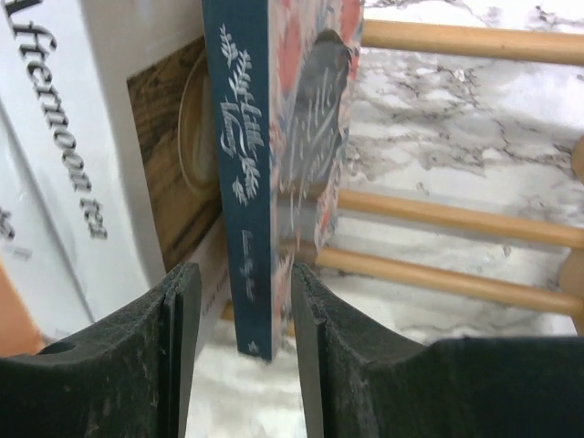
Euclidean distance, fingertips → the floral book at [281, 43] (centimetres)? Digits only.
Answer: 8.1
